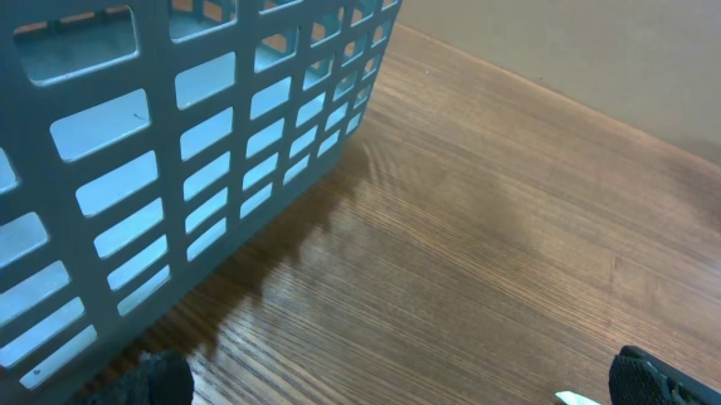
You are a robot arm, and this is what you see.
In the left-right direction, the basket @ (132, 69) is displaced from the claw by 7.2 cm left.
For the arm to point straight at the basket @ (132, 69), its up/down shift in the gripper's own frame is 6.2 cm up.
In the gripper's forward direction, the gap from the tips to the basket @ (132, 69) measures 4.5 cm.
